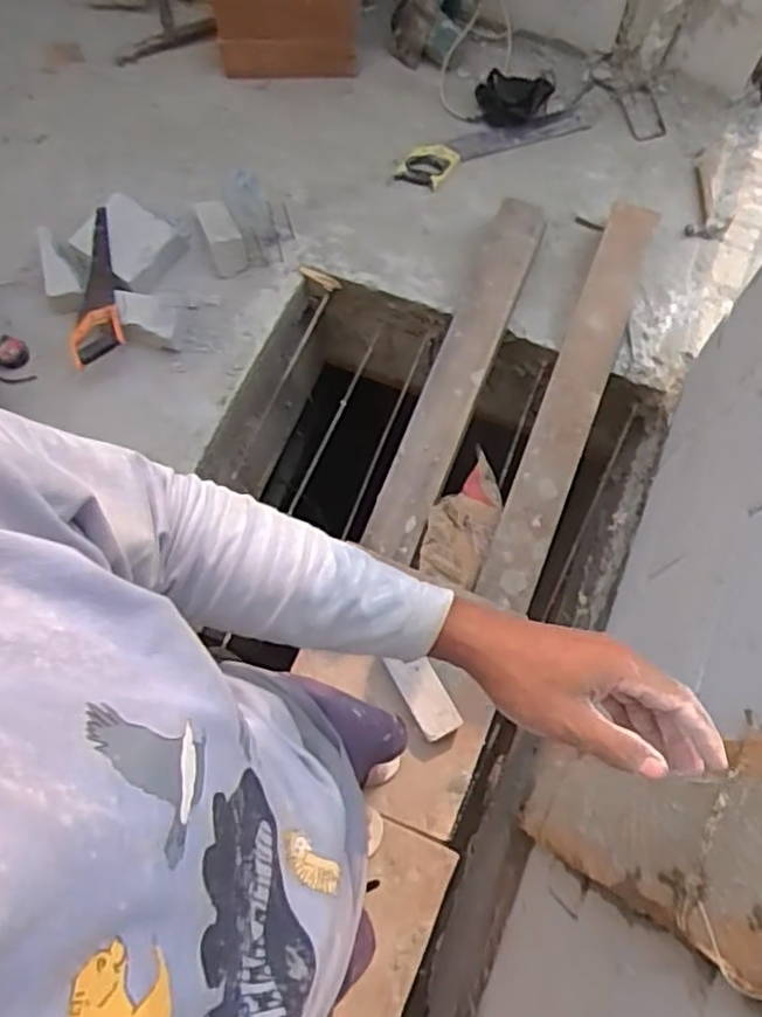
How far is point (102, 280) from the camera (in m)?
1.645
